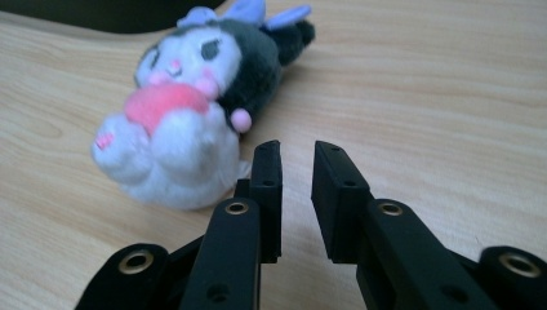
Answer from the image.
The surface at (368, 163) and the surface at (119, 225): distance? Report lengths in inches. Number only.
4.9

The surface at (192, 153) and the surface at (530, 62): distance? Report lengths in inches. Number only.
8.4

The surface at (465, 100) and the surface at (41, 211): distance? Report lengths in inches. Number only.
9.3

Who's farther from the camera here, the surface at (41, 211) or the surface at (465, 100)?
surface at (465, 100)

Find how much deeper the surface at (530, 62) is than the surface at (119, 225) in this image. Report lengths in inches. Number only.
1.7

